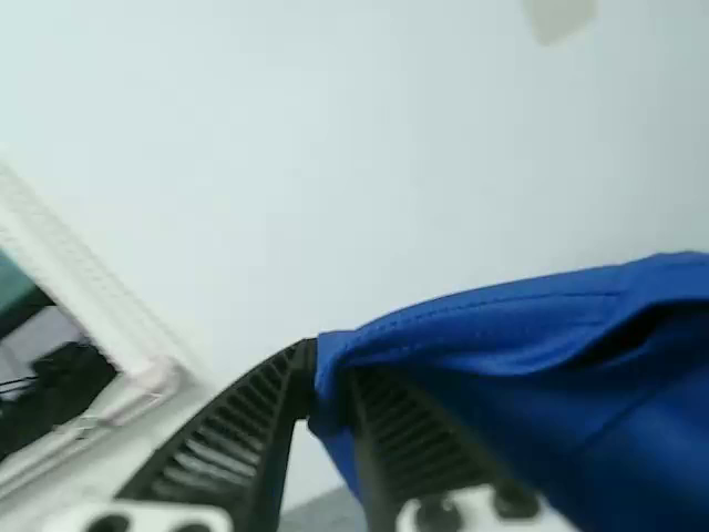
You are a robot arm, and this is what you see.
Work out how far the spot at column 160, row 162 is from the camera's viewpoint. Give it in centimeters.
51.2cm
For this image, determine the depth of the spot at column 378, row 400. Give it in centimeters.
11.0cm
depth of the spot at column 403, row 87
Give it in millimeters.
518mm
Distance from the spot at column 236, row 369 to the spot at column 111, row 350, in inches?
5.3in
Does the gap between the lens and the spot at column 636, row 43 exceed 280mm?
yes
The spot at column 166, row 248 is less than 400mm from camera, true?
no
